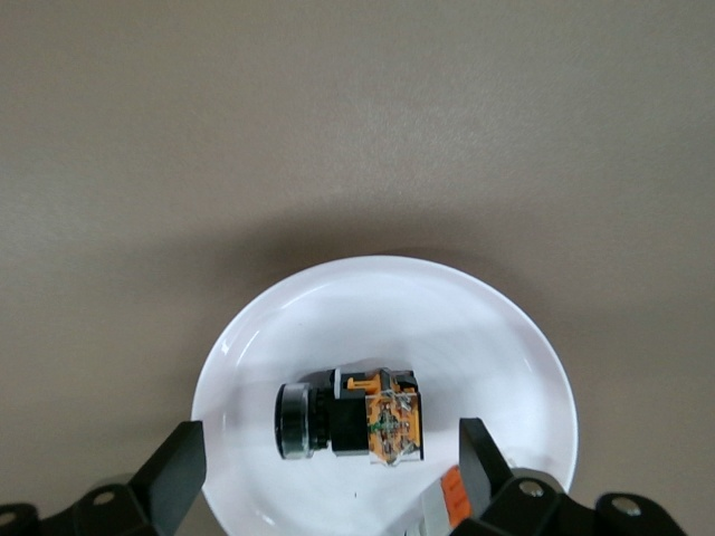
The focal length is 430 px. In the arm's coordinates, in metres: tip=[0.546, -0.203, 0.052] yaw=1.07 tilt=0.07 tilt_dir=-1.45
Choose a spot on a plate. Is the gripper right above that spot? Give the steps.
Plate: at (447, 324)
Going straight down, the gripper lands at: (340, 385)
Offset right in the image ≈ 0.051 m
Offset up in the image ≈ 0.025 m
Image right, in the arm's axes = (cos(yaw), sin(yaw)) = (cos(1.07), sin(1.07)) = (0.480, 0.877)
Image up, in the arm's axes = (-sin(yaw), cos(yaw)) = (-0.877, 0.480)
Move = offset right × image right + offset up × image up = 0.051 × (0.480, 0.877) + 0.025 × (-0.877, 0.480) = (0.003, 0.057) m
Goal = tip + move = (0.546, -0.203) + (0.003, 0.057) = (0.549, -0.146) m
Length of the move = √(0.003² + 0.057²) = 0.057 m
Lined up (within 0.02 m)? 0.057 ≥ 0.02, so no
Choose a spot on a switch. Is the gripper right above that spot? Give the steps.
Switch: at (349, 414)
Going straight down, the gripper lands at: (340, 385)
Offset right in the image ≈ 0.005 m
Offset up in the image ≈ -0.011 m
Image right, in the arm's axes = (cos(yaw), sin(yaw)) = (cos(1.07), sin(1.07)) = (0.480, 0.877)
Image up, in the arm's axes = (-sin(yaw), cos(yaw)) = (-0.877, 0.480)
Move = offset right × image right + offset up × image up = 0.005 × (0.480, 0.877) + (-0.011) × (-0.877, 0.480) = (0.012, -0.001) m
Goal = tip + move = (0.546, -0.203) + (0.012, -0.001) = (0.558, -0.204) m
Length of the move = √(0.012² + (-0.001)²) = 0.012 m
Lined up (within 0.02 m)? 0.012 < 0.02, so yes
